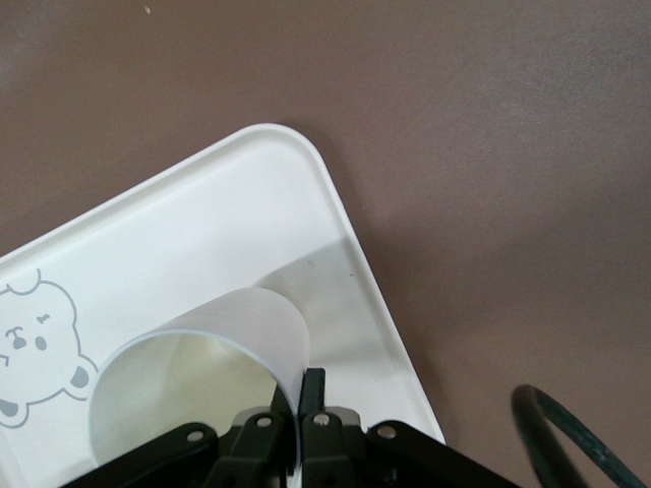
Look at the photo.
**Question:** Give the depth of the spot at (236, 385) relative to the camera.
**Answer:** The spot at (236, 385) sits about 20.7cm away.

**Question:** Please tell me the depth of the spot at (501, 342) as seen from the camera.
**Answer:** Its depth is about 20.7cm.

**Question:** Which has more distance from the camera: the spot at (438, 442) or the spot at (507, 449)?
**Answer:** That's the spot at (507, 449).

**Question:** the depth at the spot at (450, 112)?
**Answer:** Somewhere near 19.8cm.

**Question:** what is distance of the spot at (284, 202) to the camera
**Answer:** I'd say 21.2cm.

